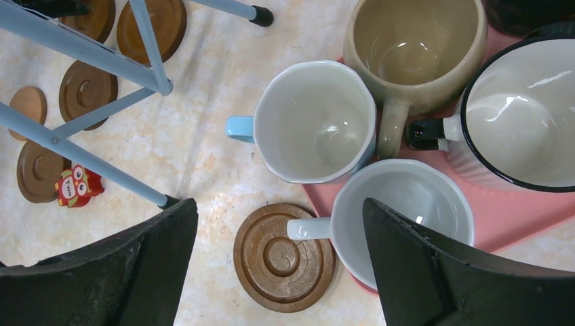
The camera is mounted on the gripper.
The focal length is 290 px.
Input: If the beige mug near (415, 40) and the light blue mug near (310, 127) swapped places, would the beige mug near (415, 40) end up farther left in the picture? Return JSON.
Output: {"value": "yes"}
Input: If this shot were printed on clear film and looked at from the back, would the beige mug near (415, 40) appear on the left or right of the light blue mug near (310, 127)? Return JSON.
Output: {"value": "left"}
